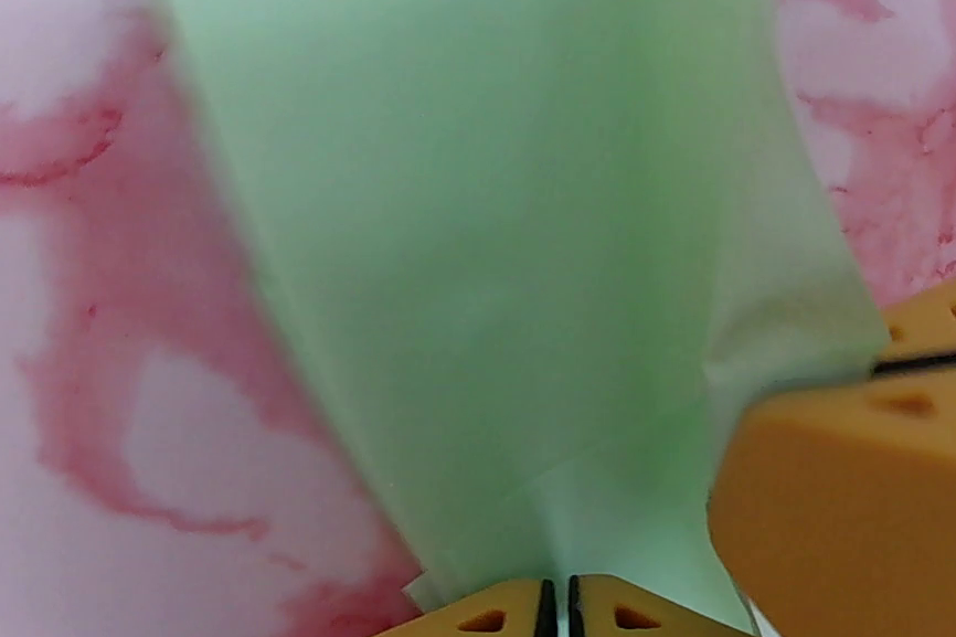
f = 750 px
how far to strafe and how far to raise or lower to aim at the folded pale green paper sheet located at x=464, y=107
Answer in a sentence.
The in-plane displacement between the gripper axis and the folded pale green paper sheet amounts to 0.4 centimetres left and 5.8 centimetres up.

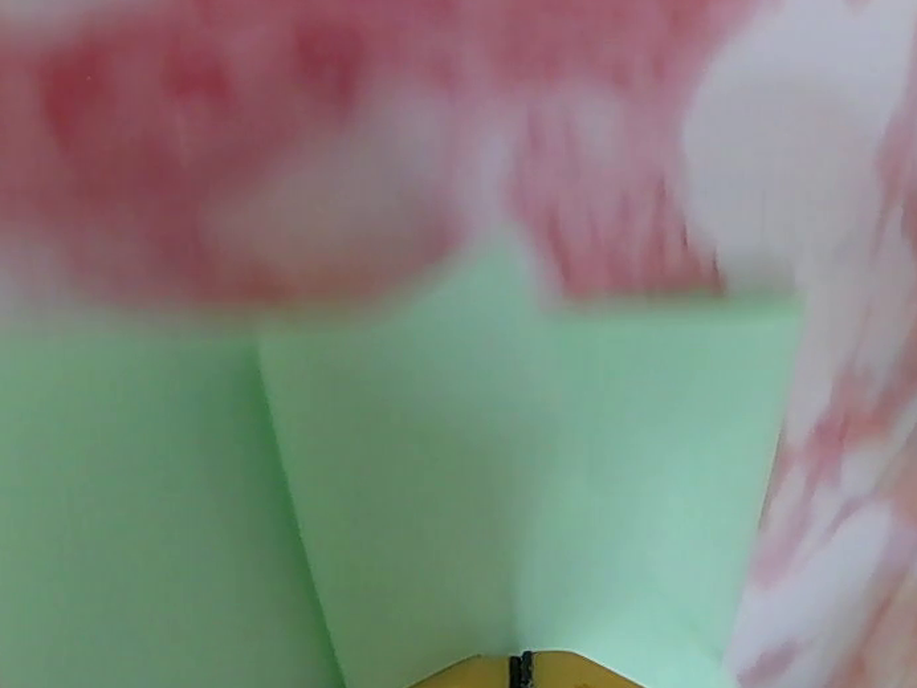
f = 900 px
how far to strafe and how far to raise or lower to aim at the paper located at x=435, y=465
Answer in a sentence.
The in-plane displacement between the gripper axis and the paper located at x=435, y=465 amounts to 0.2 centimetres left and 2.6 centimetres up.

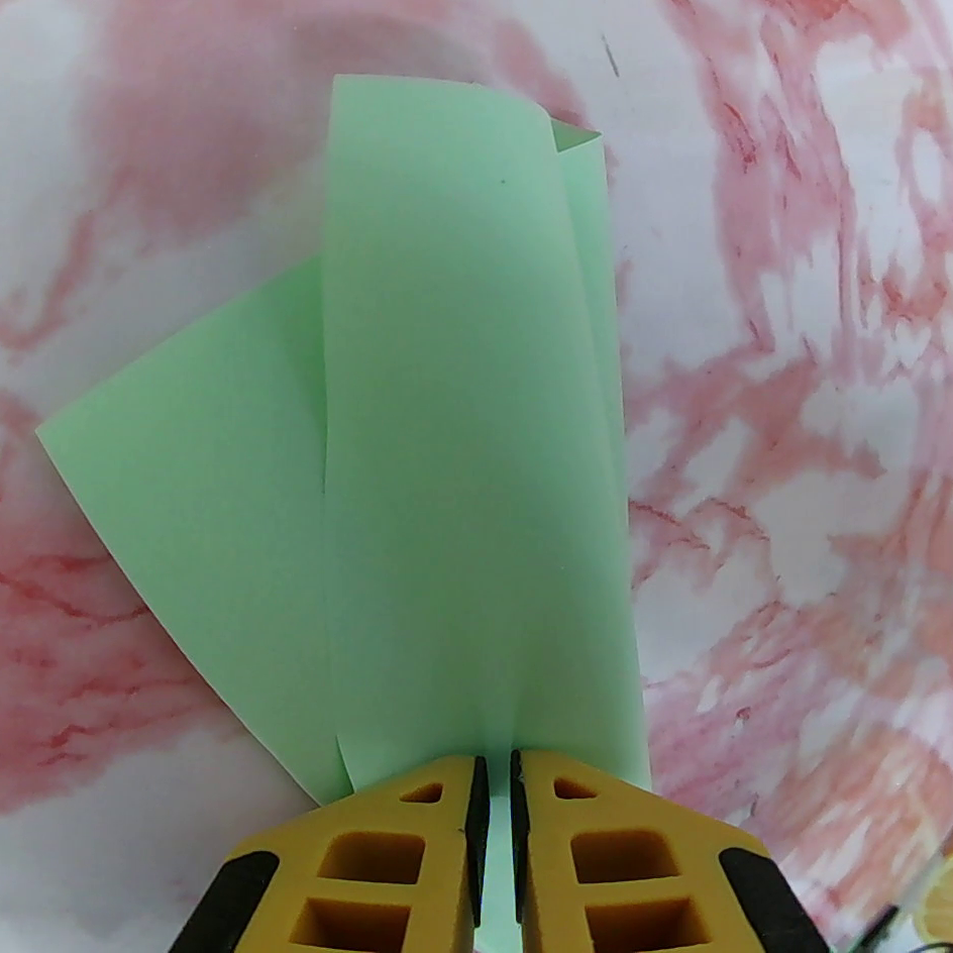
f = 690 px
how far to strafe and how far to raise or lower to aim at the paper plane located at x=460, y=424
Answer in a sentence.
The in-plane displacement between the gripper axis and the paper plane located at x=460, y=424 amounts to 0.2 centimetres right and 4.7 centimetres up.

